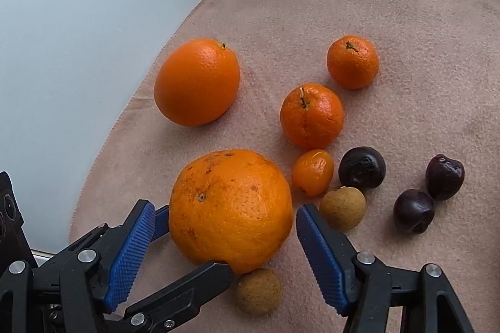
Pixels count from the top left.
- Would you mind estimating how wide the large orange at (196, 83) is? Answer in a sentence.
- Side to side, the width of the large orange at (196, 83) is about 64 mm.
